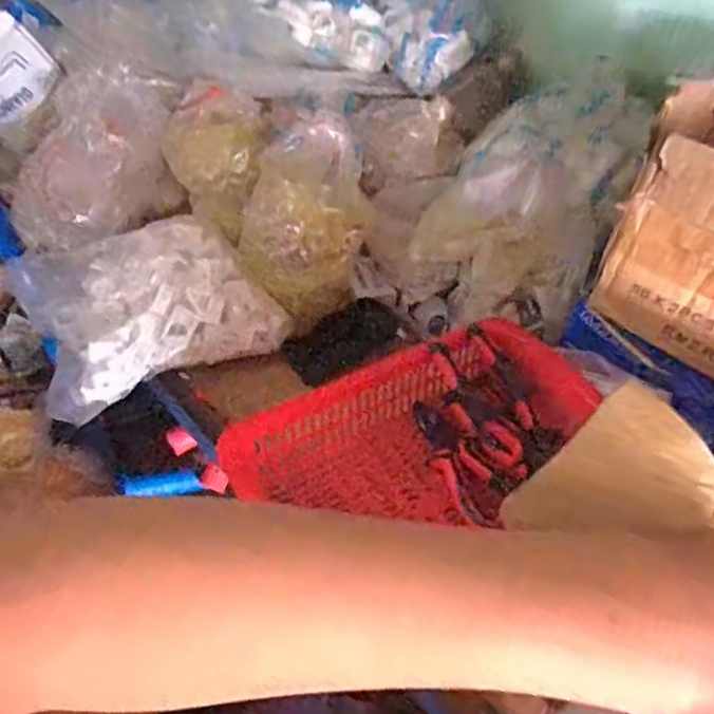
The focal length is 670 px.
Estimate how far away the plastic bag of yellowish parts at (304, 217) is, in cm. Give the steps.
Edge pixels: (333, 112), (286, 312)
True size ≈ 18.9 cm
Apparent size = sqrt((333 - 286)^2 + (312 - 112)^2) = 205 px
Depth = focal length * true size / apparent size = 670 * 18.9 / 205 = 61.8 cm
